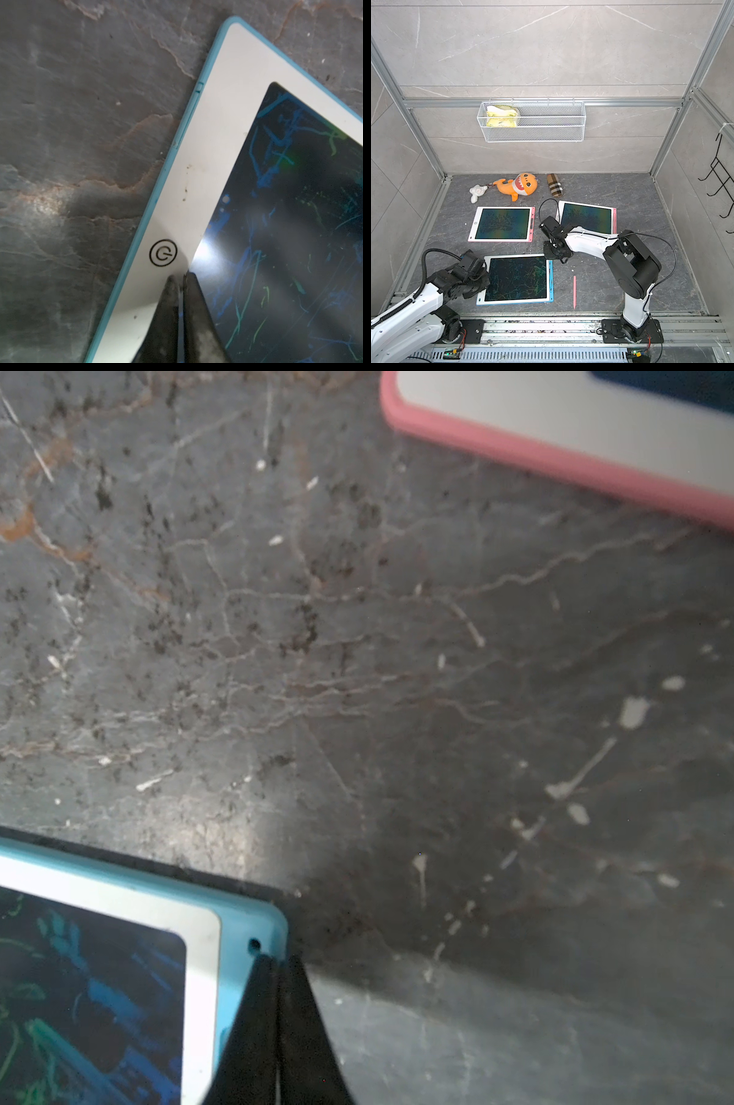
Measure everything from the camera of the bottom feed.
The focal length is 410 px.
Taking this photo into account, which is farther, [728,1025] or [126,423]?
[728,1025]

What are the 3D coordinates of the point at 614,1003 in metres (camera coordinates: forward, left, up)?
(0.101, -0.051, -0.053)

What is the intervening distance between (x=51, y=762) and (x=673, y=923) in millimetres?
143

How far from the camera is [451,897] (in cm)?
9.6

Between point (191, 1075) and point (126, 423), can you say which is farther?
point (191, 1075)

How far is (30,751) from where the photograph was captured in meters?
0.090

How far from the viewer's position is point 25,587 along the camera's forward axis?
0.269 feet

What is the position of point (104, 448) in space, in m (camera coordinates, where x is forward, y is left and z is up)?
(0.076, 0.054, 0.056)

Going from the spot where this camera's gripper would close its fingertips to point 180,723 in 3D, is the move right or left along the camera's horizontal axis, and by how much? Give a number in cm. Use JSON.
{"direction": "left", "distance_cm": 2.5}

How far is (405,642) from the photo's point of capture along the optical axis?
8.5 cm

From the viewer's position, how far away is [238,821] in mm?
94

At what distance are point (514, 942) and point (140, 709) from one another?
0.097 m

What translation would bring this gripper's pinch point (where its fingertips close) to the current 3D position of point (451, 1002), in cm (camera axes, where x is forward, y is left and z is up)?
(0.9, -3.7, -0.7)

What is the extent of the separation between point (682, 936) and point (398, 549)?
92 millimetres

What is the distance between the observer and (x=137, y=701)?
8.8cm

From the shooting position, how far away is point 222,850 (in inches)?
3.75

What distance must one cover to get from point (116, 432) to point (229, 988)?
121 millimetres

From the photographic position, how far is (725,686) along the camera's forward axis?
8.6 cm

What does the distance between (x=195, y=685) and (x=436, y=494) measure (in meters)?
0.060

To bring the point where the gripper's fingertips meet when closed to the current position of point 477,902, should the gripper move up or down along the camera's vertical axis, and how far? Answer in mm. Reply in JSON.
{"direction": "up", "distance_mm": 17}

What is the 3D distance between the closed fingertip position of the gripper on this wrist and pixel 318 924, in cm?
1.2

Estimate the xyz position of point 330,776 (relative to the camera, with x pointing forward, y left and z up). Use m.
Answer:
(0.091, 0.009, -0.008)

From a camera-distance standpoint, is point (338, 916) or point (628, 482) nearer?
point (628, 482)

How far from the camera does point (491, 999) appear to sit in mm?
102
